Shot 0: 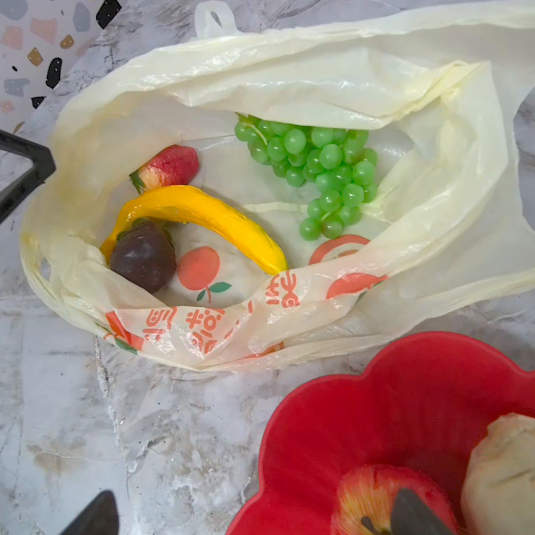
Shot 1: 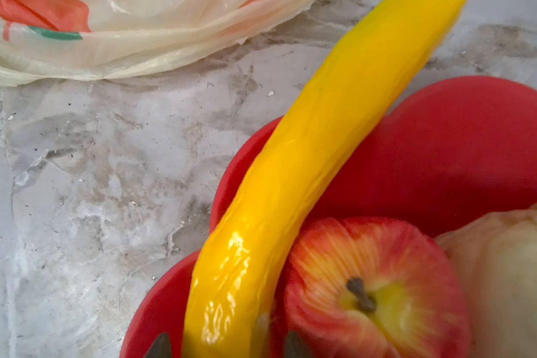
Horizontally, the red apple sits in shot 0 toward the right.
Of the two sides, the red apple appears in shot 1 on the right.
